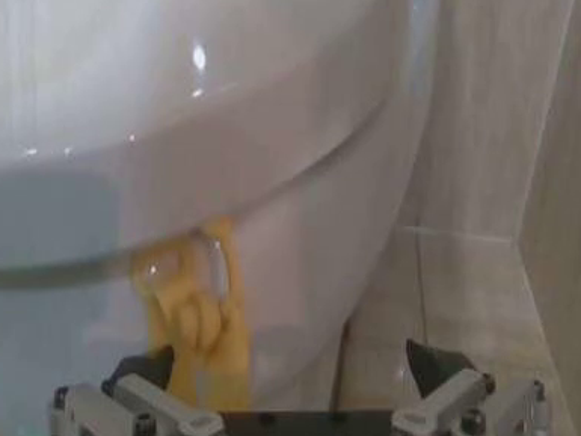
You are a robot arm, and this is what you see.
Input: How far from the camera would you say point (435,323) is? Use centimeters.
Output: 68.9
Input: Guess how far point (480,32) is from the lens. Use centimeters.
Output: 73.3
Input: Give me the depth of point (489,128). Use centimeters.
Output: 76.6
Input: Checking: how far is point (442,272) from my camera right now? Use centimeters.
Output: 76.4
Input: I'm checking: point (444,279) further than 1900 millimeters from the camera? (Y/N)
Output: N.
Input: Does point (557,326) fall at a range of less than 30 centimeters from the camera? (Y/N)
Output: N.
